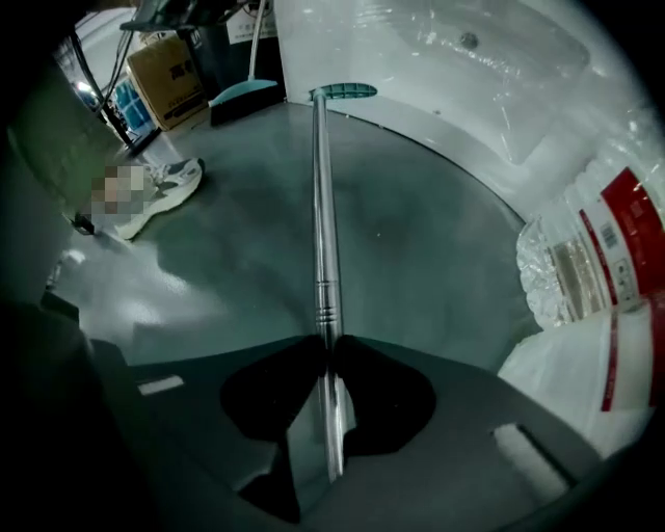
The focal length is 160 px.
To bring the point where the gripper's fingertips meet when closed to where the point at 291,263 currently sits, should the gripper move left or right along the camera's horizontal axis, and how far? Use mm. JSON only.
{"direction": "left", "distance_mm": 47}

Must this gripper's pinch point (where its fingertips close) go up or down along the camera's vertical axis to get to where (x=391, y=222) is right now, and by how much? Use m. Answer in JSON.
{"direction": "up", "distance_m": 0.109}

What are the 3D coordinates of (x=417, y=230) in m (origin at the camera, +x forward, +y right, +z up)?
(0.219, 0.126, 0.045)

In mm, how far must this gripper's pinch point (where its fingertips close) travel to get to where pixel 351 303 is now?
80

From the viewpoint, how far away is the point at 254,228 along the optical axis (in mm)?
218

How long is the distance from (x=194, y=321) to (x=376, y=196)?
329 mm

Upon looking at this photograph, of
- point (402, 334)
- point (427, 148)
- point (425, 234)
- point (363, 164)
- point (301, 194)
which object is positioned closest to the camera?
point (402, 334)

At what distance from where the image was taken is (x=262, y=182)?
0.250 metres

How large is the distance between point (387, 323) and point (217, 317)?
0.701ft

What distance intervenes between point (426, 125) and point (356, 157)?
215mm

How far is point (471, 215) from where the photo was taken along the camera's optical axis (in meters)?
0.235

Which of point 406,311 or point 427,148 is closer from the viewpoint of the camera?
point 406,311

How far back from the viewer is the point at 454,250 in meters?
0.207

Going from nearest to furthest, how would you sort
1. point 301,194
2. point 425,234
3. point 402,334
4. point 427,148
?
point 402,334, point 425,234, point 301,194, point 427,148

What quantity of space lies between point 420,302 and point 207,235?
327 mm

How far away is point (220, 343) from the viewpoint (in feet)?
0.527

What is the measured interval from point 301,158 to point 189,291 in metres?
0.301

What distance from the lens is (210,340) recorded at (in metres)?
0.161

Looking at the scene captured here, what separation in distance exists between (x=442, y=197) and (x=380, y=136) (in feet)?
0.720

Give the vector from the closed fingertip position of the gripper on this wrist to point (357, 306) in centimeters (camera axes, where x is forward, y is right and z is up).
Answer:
(7.4, 3.6, -0.1)

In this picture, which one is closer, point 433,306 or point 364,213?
point 433,306

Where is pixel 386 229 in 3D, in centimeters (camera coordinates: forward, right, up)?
(21.9, 7.6, 4.5)

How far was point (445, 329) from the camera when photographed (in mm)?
166

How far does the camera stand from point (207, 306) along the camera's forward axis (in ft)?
0.578

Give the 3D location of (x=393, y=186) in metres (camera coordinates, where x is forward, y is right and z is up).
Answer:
(0.251, 0.104, 0.129)

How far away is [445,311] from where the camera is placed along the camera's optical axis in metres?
0.175
